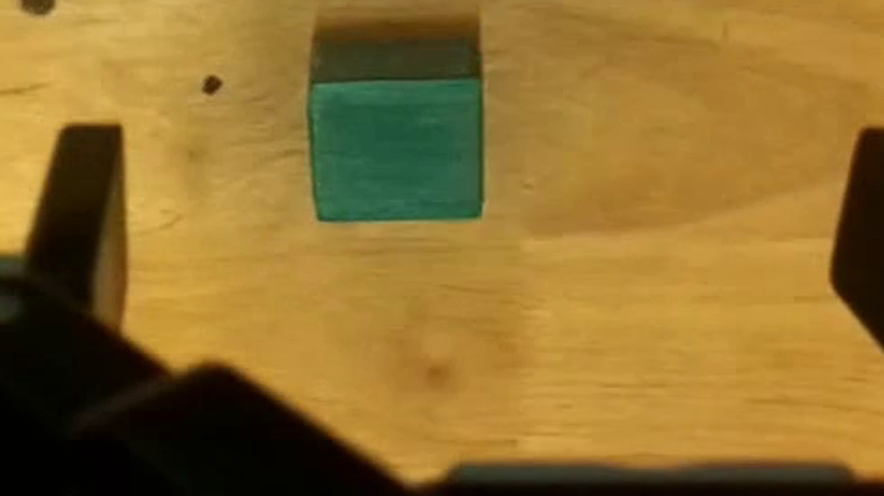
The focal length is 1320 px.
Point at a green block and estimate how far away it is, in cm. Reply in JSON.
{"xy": [394, 87], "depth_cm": 32.3}
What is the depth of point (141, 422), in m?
0.091
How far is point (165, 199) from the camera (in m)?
0.357
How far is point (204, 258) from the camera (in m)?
0.362
